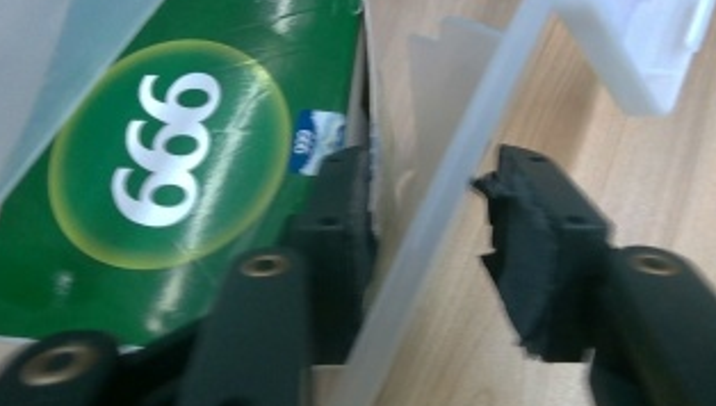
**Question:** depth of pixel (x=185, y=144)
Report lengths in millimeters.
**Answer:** 110 millimeters

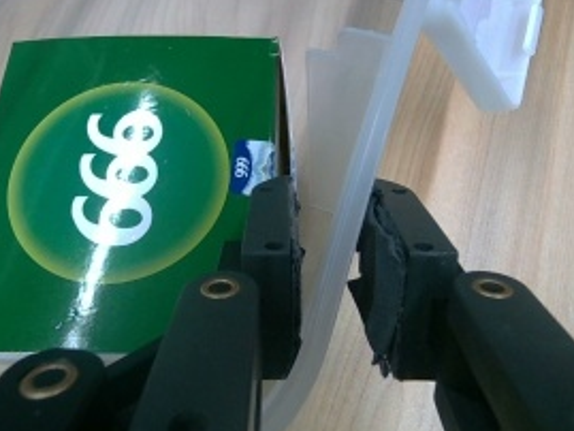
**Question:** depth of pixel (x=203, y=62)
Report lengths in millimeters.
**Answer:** 126 millimeters

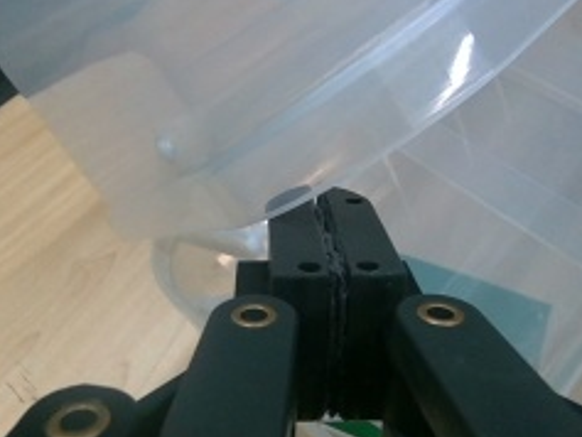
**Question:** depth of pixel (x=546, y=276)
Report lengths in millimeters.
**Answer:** 326 millimeters

